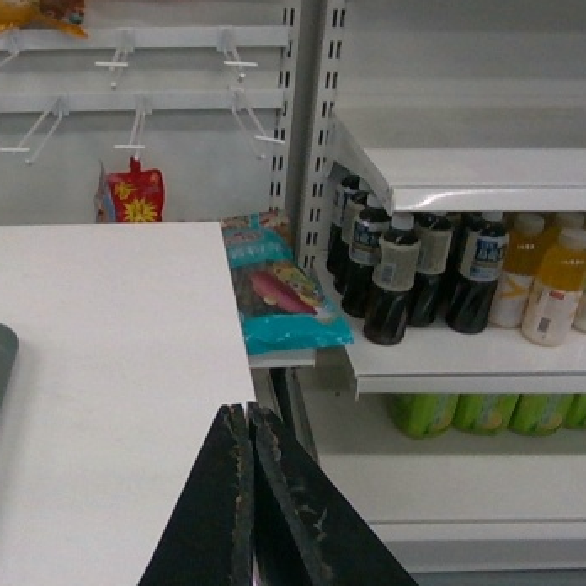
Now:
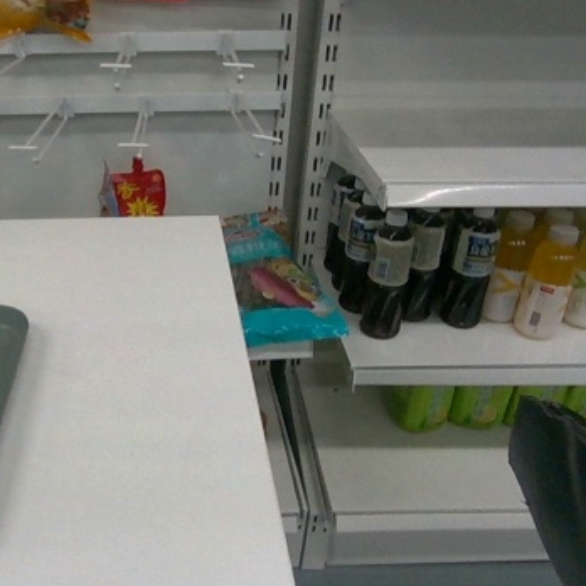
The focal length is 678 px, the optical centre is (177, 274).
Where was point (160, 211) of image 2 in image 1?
[158, 212]
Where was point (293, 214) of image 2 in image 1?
[295, 215]
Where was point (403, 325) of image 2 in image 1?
[408, 331]
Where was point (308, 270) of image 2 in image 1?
[310, 272]
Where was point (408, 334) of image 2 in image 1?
[413, 340]
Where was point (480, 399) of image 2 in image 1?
[486, 406]
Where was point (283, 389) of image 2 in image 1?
[284, 393]
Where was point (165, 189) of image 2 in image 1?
[164, 189]
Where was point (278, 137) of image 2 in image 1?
[280, 137]
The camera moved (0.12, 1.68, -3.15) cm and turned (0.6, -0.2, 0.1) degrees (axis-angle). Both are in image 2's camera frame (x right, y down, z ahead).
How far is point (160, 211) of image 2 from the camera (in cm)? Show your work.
Match in image 1: (158, 212)
Lens distortion: small
Corrected for the turn = (158, 212) rotated by (-0.6, 0.2, -0.1) degrees = (160, 219)
Shift in y = 219 - 211 = 8 px, too small to triangulate
Depth by eye ≈ 115.1 cm
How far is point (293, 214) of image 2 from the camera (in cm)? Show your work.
Match in image 1: (295, 215)
Lens distortion: small
Corrected for the turn = (295, 215) rotated by (-0.6, 0.2, -0.1) degrees = (297, 222)
Shift in y = 222 - 214 = 8 px, too small to triangulate
Depth by eye ≈ 123.0 cm
